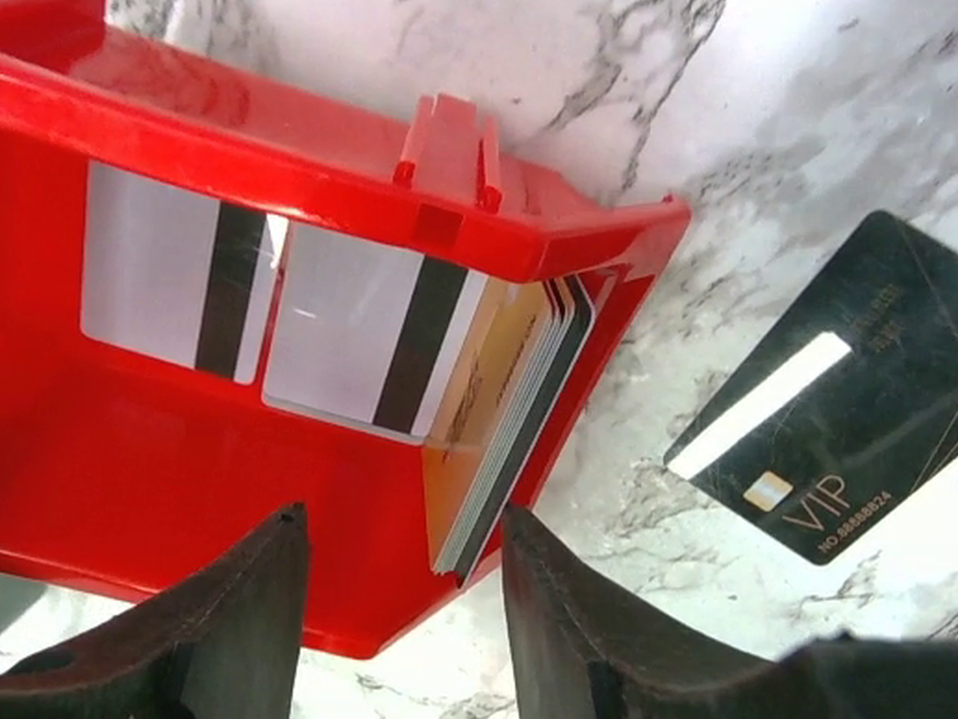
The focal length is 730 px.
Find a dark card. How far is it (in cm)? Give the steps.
Location: (881, 375)
Edge pixels: (779, 322), (945, 464)
Span in the image = √((945 - 779)² + (464 - 322)²) = 218 px
Actual span ≈ 5.4 cm
Distance = focal length × actual span / span in the image = 730 × 5.4 / 218 = 18.1 cm
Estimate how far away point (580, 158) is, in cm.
18.3
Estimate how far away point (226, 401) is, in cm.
22.9
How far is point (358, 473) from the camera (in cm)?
22.1
